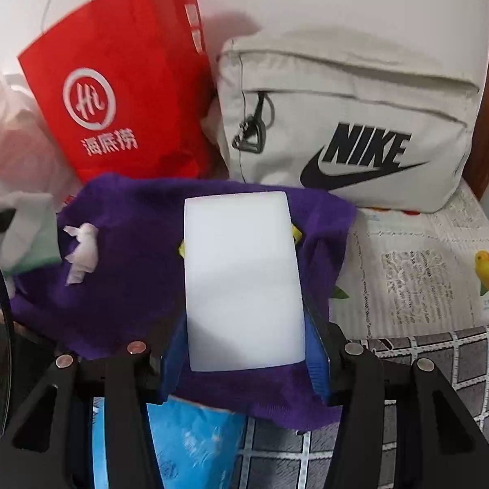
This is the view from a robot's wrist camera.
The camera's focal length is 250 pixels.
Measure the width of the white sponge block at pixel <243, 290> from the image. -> Probably around 1.9 in.
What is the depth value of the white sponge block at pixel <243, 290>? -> Depth: 4.0 in.
